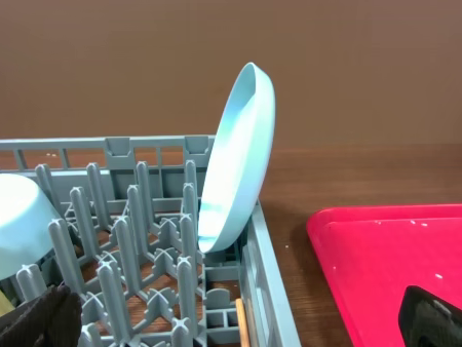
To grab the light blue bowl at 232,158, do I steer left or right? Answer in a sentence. From the hand's current position, the light blue bowl at 232,158 is to the left.
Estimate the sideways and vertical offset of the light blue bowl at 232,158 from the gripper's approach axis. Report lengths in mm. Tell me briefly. Move 10mm to the left and 61mm down.
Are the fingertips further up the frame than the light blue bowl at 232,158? No.
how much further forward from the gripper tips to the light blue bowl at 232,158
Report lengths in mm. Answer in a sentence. Depth-wise, along the approach, the light blue bowl at 232,158 lies in front of the fingers by 269mm.
